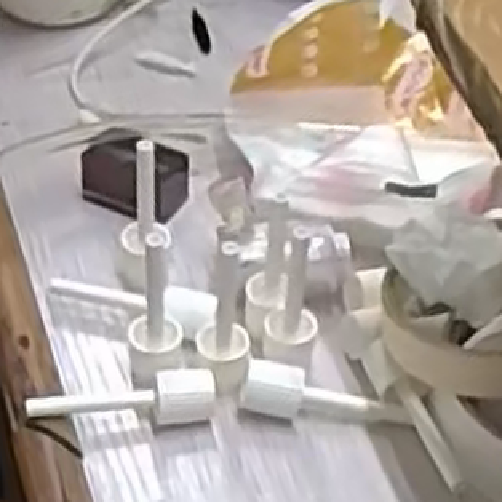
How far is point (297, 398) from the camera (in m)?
0.426
